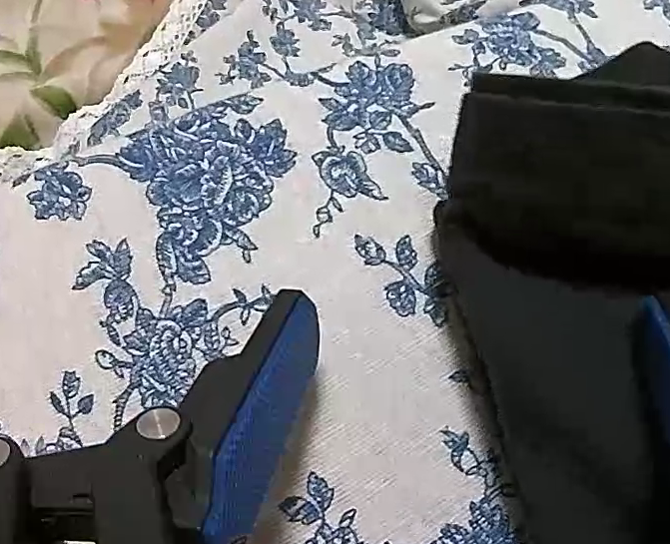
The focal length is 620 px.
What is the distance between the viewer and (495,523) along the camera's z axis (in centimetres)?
12.6

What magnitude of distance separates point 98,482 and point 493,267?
10.1 centimetres

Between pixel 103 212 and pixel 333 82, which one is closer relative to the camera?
pixel 103 212

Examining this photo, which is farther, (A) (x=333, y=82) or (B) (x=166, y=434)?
(A) (x=333, y=82)

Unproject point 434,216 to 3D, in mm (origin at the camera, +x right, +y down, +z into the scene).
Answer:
(25, -14, 156)

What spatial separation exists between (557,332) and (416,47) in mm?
106

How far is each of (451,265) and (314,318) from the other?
3.9 centimetres

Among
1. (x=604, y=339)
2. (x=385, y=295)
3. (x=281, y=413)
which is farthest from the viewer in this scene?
(x=385, y=295)

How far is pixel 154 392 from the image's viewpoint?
13.8 centimetres

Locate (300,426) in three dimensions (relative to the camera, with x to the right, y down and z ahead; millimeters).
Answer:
(-9, 35, 136)

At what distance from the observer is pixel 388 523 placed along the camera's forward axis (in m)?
0.127

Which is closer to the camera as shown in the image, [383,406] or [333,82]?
[383,406]

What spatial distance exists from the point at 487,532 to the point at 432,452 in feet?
0.072

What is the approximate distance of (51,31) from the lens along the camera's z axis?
0.531 metres

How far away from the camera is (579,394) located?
0.403 ft

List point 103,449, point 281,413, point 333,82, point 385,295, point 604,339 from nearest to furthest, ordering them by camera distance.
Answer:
point 103,449, point 281,413, point 604,339, point 385,295, point 333,82

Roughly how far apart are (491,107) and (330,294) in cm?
5.9

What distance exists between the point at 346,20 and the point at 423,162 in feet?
1.142

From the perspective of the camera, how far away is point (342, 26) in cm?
46.4

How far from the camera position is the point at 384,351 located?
144mm

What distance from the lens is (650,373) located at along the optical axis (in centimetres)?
10.6

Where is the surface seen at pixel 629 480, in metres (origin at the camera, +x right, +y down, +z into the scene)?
(0.058, 0.046, 0.114)

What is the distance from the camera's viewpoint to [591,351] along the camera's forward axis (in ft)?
0.419
